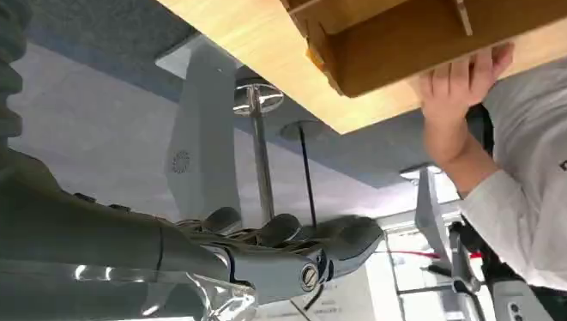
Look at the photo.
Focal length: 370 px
Is the spot at pixel [316, 33] or is the spot at pixel [563, 237] the farther one from the camera?
The spot at pixel [563, 237] is the farther one.

Relative to the camera, is the spot at pixel [302, 4] nearer than the spot at pixel [344, 47]? (Y/N)
Y.

In terms of distance to the camera, which is greater: the spot at pixel [477, 1] or the spot at pixel [383, 13]?
The farther one is the spot at pixel [383, 13].

Estimate depth: the box at [412, 16]. No need to be exact.
Maybe 271 millimetres.

Between the box at [412, 16] and the spot at pixel [316, 33], what's the distance? No need to be exact.
Around 70 millimetres.

please estimate depth for the spot at pixel [373, 32]
No need to be exact.
Approximately 284 millimetres.

